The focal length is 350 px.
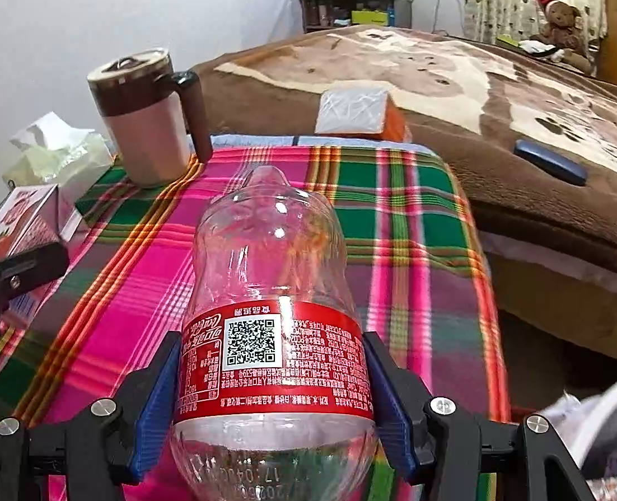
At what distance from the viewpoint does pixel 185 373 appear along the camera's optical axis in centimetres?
9.0

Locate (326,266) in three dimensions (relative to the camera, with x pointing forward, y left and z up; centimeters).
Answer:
(11.3, -0.6, -0.5)

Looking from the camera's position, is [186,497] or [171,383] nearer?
[171,383]

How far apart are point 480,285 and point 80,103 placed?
1420mm

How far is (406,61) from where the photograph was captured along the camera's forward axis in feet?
3.012

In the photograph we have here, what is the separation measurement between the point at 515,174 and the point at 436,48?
0.980 metres

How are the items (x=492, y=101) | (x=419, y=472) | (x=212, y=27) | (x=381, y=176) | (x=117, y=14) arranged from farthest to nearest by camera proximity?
(x=212, y=27), (x=117, y=14), (x=492, y=101), (x=381, y=176), (x=419, y=472)

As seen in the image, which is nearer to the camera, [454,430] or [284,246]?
[454,430]

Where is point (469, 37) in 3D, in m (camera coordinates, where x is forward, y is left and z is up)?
(1.868, -1.155, 1.451)

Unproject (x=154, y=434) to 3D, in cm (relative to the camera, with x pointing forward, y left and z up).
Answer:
(7.3, 3.8, -4.7)

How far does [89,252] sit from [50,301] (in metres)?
0.060

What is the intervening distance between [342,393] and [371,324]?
0.119m

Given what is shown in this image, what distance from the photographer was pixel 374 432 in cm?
8.9

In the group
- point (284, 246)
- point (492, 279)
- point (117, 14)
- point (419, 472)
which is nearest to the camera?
point (419, 472)

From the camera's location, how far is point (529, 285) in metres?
0.447

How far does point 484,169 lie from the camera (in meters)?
0.437

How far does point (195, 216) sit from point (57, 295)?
13.8 centimetres

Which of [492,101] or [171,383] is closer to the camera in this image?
[171,383]

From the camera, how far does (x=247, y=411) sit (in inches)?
2.99

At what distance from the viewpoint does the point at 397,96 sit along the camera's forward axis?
2.188ft

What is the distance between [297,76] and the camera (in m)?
0.744

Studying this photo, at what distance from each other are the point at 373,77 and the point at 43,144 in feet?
2.368

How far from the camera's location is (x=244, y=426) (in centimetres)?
7.4
